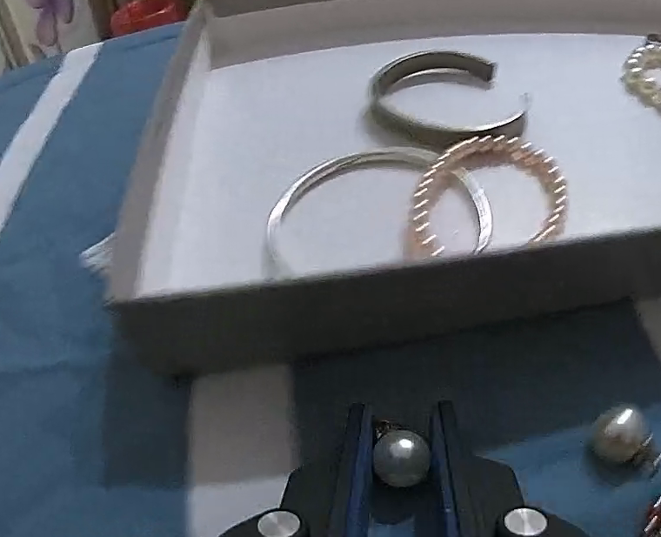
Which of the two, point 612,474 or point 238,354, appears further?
point 238,354

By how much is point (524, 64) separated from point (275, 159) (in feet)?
0.423

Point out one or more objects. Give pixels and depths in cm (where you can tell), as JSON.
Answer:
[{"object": "pearl earring", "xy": [401, 458], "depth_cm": 11.2}, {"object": "twisted rose-gold bangle", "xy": [489, 195]}, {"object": "grey tray", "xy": [316, 320], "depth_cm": 12.6}]

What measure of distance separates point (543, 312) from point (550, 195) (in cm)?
5.2

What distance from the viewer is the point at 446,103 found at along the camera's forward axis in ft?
0.695

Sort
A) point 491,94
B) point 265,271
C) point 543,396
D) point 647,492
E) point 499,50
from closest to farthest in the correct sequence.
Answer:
point 647,492, point 543,396, point 265,271, point 491,94, point 499,50

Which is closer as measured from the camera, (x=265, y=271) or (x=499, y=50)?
(x=265, y=271)

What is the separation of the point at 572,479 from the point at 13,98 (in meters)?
0.356

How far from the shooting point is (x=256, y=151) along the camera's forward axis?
204mm

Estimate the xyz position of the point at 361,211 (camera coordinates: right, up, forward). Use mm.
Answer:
(10, 19, 174)

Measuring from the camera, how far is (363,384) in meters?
0.134

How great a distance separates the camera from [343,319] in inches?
5.01

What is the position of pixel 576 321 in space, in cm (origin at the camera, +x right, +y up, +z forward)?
(6.7, -1.5, 13.7)

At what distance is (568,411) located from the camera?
0.121 meters

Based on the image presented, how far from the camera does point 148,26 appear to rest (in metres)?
1.640

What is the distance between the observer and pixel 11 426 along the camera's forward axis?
5.38 inches

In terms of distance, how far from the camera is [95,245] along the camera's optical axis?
7.20 inches

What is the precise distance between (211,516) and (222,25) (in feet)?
0.768
